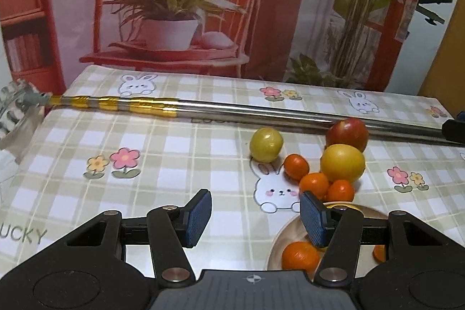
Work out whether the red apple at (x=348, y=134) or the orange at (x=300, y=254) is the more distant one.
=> red apple
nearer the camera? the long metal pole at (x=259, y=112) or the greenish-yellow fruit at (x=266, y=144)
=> greenish-yellow fruit
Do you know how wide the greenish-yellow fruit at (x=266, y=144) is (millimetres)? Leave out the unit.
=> 42
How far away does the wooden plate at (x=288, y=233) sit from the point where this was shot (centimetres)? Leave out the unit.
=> 25.5
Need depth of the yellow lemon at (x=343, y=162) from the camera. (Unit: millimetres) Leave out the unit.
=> 314
